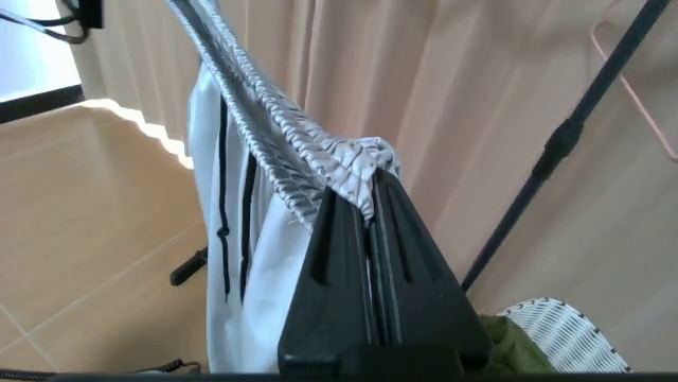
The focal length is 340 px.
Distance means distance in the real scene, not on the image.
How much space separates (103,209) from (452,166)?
127.7cm

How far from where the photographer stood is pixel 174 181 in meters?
1.450

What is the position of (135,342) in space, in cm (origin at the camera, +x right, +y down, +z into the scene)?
(-58.6, 43.3, 98.4)

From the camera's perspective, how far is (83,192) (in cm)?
134.5

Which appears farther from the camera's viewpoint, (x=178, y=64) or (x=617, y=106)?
(x=178, y=64)

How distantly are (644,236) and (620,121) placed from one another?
1.084 ft

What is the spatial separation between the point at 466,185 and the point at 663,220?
18.05 inches

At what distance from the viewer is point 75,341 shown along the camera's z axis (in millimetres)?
963

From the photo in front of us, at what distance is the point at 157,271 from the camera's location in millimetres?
1150

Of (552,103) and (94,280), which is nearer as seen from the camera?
(552,103)

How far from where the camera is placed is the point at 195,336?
1.022 m

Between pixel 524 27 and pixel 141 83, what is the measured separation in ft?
4.443

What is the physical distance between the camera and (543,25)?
696 mm

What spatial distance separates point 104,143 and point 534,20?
1703 millimetres

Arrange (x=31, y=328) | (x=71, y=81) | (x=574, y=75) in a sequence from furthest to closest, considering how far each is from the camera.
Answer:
1. (x=71, y=81)
2. (x=31, y=328)
3. (x=574, y=75)

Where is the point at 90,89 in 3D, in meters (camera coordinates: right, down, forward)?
(-1.137, -0.479, 1.558)

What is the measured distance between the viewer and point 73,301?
3.398ft

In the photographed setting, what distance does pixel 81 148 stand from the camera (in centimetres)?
150.9

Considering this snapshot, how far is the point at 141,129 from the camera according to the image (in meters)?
1.555

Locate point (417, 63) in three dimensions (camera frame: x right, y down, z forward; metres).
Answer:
(0.202, -0.323, 0.844)

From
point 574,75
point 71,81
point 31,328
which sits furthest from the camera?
point 71,81

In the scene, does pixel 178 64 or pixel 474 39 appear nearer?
pixel 474 39

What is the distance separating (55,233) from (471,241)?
142.7cm
